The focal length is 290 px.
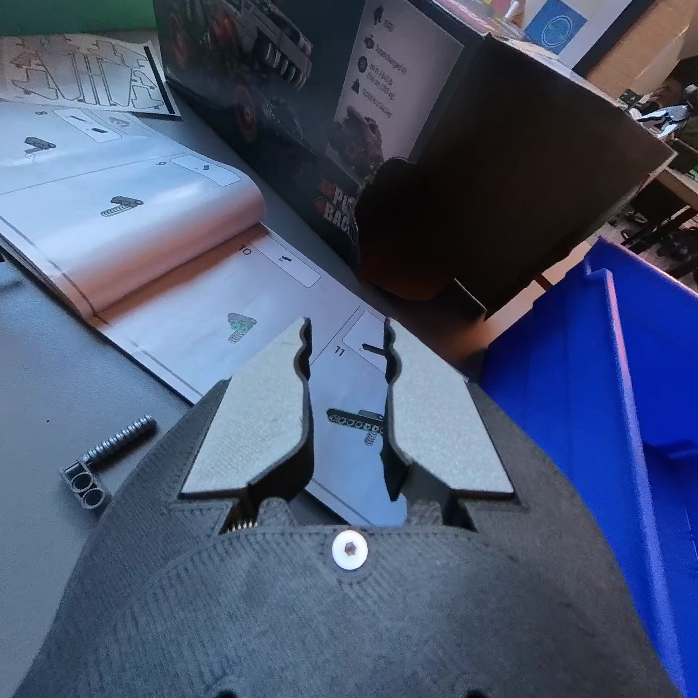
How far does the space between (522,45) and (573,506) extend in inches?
7.24

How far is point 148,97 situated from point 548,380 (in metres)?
0.371

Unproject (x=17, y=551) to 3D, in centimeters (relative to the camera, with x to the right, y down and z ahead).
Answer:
(-12.1, 7.4, 10.7)

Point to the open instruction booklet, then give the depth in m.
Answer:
(158,234), 0.159 m

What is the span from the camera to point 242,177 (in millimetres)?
195

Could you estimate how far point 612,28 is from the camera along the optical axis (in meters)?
0.192

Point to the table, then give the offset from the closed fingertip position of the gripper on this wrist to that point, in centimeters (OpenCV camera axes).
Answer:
(56, 396), offset (-13.2, 3.6, -2.0)

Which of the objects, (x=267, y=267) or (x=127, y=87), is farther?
(x=127, y=87)

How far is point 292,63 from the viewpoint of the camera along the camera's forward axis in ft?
0.571

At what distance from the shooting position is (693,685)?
0.523ft

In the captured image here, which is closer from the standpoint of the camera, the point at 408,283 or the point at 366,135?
the point at 366,135

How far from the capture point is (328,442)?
16.1 centimetres

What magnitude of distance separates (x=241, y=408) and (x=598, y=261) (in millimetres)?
205

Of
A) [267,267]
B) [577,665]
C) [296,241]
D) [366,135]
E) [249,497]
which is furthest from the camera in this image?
[296,241]

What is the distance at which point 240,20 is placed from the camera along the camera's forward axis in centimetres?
18.3

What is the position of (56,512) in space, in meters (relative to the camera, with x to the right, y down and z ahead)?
(-0.115, 0.064, 0.115)

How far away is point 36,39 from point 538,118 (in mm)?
388

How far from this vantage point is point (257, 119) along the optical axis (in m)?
0.215

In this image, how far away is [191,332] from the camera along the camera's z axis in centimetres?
16.4
